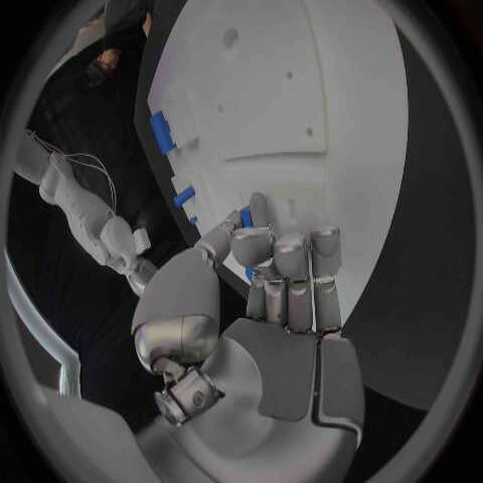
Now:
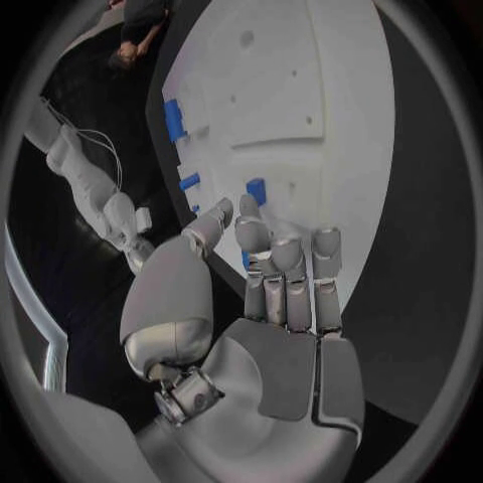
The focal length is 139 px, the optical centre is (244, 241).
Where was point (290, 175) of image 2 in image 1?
[290, 191]
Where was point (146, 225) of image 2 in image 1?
[145, 246]
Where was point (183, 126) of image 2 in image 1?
[172, 138]
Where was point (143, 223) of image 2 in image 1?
[141, 245]
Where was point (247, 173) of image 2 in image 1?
[244, 187]
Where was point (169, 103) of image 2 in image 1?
[155, 115]
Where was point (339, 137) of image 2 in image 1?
[344, 148]
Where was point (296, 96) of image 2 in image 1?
[293, 103]
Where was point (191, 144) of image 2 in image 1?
[183, 156]
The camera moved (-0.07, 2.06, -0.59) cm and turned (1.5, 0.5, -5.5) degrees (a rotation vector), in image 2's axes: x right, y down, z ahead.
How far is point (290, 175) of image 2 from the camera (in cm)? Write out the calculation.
In image 1: (290, 191)
Lens distortion: too large to triangulate
Depth ≈ 11.5 cm
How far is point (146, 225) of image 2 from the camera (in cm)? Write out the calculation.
In image 1: (145, 246)
Lens distortion: too large to triangulate
Depth ≈ 29.3 cm
